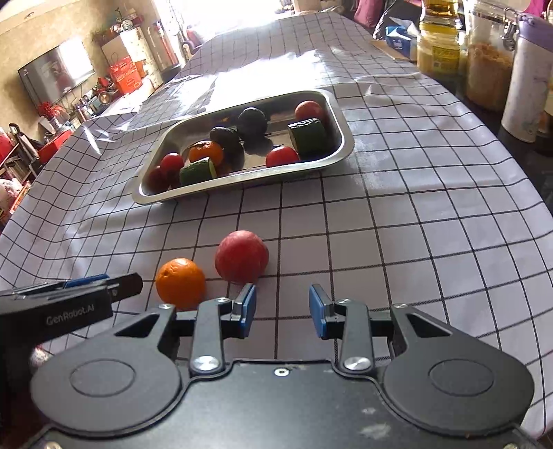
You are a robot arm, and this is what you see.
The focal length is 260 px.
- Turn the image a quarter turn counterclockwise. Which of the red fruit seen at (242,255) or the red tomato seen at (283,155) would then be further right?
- the red fruit
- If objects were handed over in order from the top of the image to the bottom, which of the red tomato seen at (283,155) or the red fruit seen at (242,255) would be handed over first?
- the red tomato
